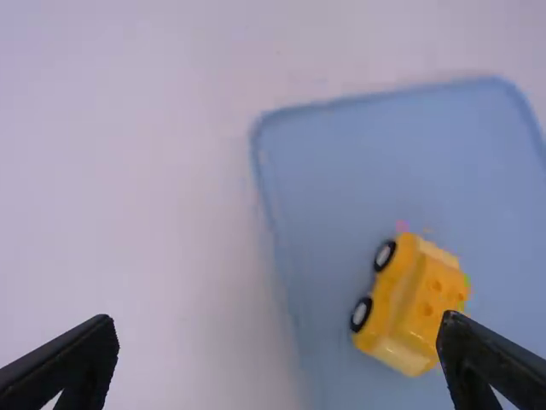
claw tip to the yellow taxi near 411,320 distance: 140 mm
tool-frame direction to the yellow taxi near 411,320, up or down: down
